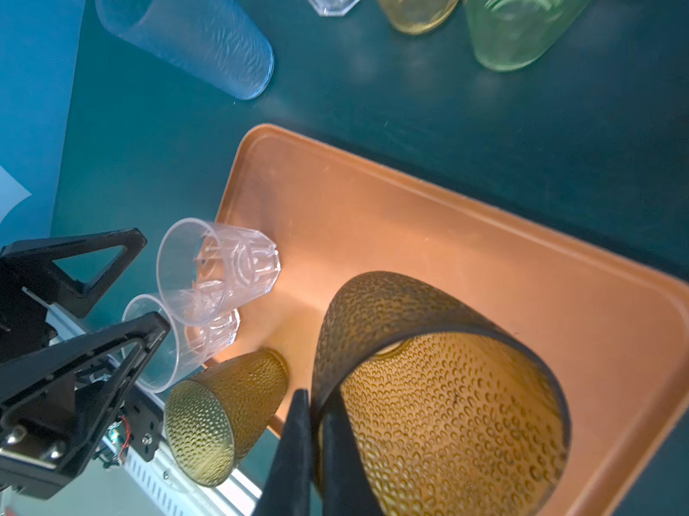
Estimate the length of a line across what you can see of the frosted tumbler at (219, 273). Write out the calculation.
True size ≈ 7.9 cm
Edges: (192, 218), (236, 307)
Size in pixels = √((236 - 192)² + (307 - 218)²) = 99 px
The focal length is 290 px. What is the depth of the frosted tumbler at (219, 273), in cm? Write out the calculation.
Depth = focal length · true size / size in pixels = 290 · 7.9 / 99 = 23.1 cm
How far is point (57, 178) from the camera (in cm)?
53.2
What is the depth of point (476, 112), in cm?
23.0
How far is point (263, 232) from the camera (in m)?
0.316
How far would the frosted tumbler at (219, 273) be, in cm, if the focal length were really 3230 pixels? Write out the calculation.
Depth = focal length · true size / size in pixels = 3230 · 7.9 / 99 = 257.7 cm
